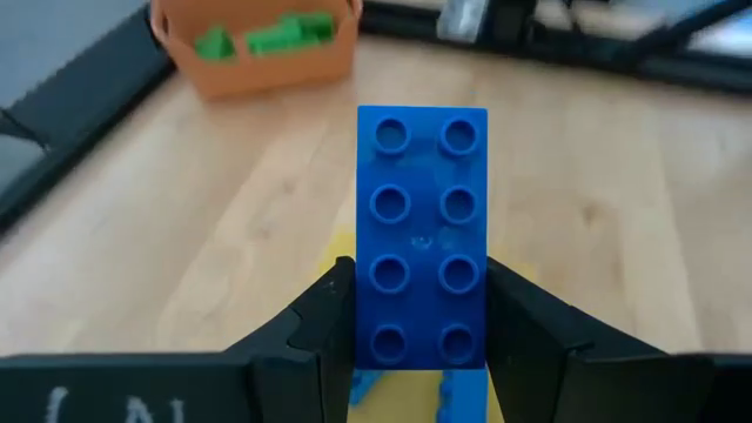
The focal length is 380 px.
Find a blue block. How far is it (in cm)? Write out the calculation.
Location: (421, 142)
Edge pixels: (419, 367), (422, 107)
Size in pixels = √((422 − 419)² + (367 − 107)²) = 260 px
True size ≈ 6.4 cm
Depth = focal length × true size / size in pixels = 380 × 6.4 / 260 = 9.4 cm
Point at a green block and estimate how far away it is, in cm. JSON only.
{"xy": [215, 48], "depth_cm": 41.6}
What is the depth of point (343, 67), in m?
0.423
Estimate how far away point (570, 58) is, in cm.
44.6
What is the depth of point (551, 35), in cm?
46.1
